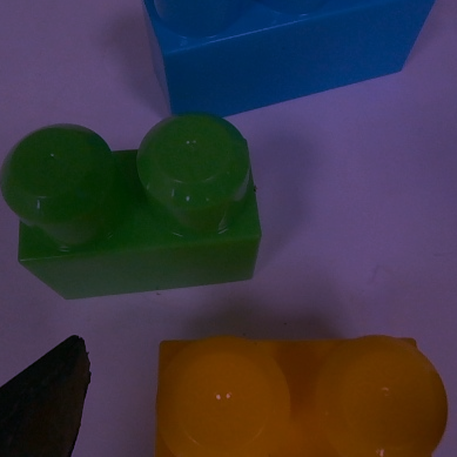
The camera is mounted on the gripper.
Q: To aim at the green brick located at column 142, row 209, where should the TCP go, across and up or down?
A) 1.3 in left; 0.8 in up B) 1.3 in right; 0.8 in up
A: A)
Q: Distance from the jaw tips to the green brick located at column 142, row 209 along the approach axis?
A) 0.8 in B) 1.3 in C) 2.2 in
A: B)
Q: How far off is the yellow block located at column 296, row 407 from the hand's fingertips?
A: 0.5 in
